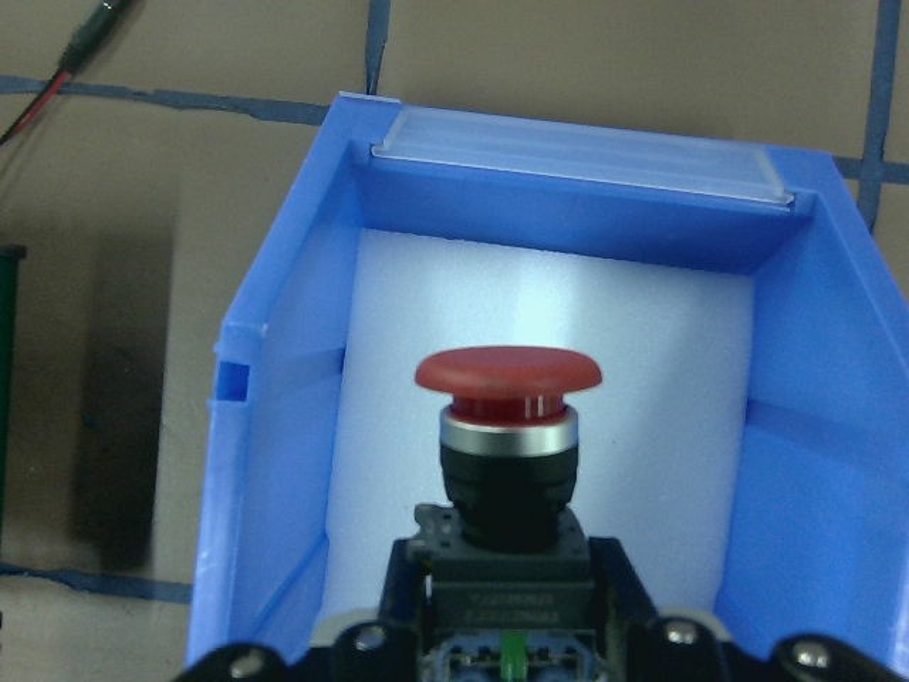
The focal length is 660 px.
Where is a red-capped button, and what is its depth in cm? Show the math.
Location: (500, 384)
Edges: (419, 385), (597, 385)
Size in the image = 597 - 419 = 178 px
Actual size ≈ 4.0 cm
Depth = focal length * actual size / size in the image = 660 * 4.0 / 178 = 14.8 cm
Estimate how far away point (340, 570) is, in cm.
28.6
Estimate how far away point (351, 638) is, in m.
0.108
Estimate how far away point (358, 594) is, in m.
0.285
